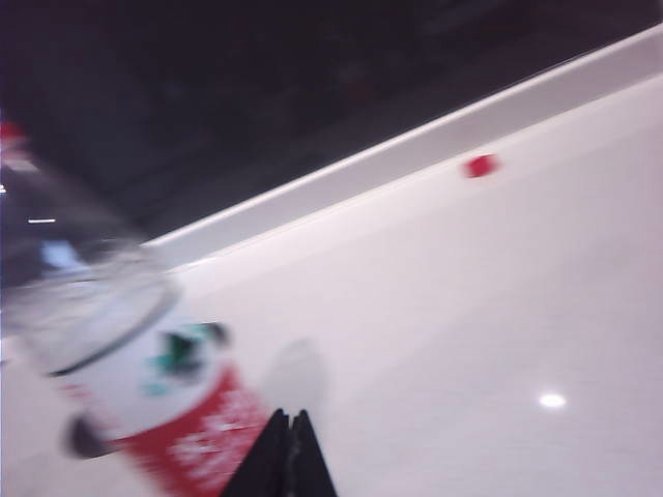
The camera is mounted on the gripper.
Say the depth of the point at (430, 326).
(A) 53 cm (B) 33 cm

(B) 33 cm

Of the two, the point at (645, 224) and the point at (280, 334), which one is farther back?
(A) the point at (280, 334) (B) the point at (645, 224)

(A) the point at (280, 334)

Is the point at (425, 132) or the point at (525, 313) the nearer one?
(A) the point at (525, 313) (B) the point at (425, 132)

(A) the point at (525, 313)

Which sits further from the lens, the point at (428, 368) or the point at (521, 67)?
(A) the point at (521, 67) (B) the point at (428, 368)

(A) the point at (521, 67)

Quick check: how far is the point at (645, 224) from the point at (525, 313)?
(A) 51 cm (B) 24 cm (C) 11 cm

(C) 11 cm

